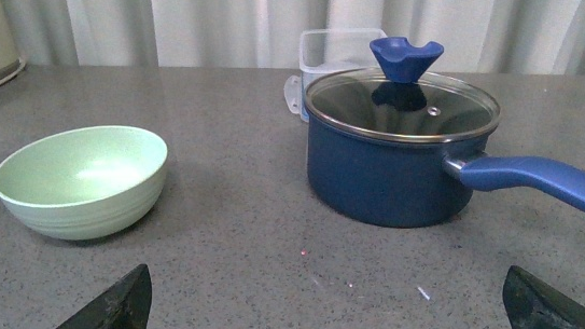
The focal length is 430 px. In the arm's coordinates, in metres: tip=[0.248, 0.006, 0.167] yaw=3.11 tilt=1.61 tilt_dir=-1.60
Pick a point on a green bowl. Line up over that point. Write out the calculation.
Green bowl: at (82, 181)
Going straight down, the gripper lands: below the picture
Gap right in the picture ≈ -0.205 m
Gap up in the picture ≈ 0.280 m
Picture right, in the arm's axes = (cos(yaw), sin(yaw)) = (cos(3.11), sin(3.11)) = (-1.000, 0.032)
Picture up, in the arm's axes = (-sin(yaw), cos(yaw)) = (-0.032, -1.000)
Move = gap right × picture right + gap up × picture up = -0.205 × (-1.000, 0.032) + 0.280 × (-0.032, -1.000) = (0.196, -0.287) m
New position = tip + move = (0.248, 0.006) + (0.196, -0.287) = (0.444, -0.281) m
Distance to move = √(0.196² + (-0.287)²) = 0.348 m
Already lined up (within 0.02 m)? 0.348 ≥ 0.02, so no
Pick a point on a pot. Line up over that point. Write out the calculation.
Pot: at (401, 149)
Going straight down, the gripper lands: below the picture
Gap right in the picture ≈ 0.077 m
Gap up in the picture ≈ 0.220 m
Picture right, in the arm's axes = (cos(yaw), sin(yaw)) = (cos(3.11), sin(3.11)) = (-1.000, 0.032)
Picture up, in the arm's axes = (-sin(yaw), cos(yaw)) = (-0.032, -1.000)
Move = gap right × picture right + gap up × picture up = 0.077 × (-1.000, 0.032) + 0.220 × (-0.032, -1.000) = (-0.084, -0.218) m
New position = tip + move = (0.248, 0.006) + (-0.084, -0.218) = (0.164, -0.212) m
Distance to move = √((-0.084)² + (-0.218)²) = 0.234 m
Already lined up (within 0.02 m)? 0.234 ≥ 0.02, so no
